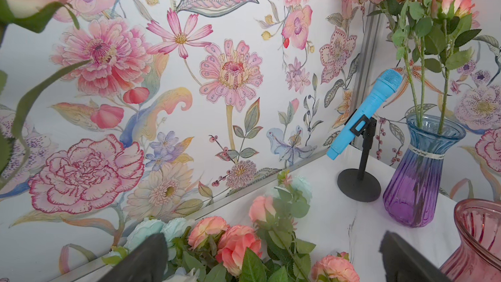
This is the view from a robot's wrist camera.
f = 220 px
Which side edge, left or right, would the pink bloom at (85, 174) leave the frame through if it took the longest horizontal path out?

right

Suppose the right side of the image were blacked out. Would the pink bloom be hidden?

no

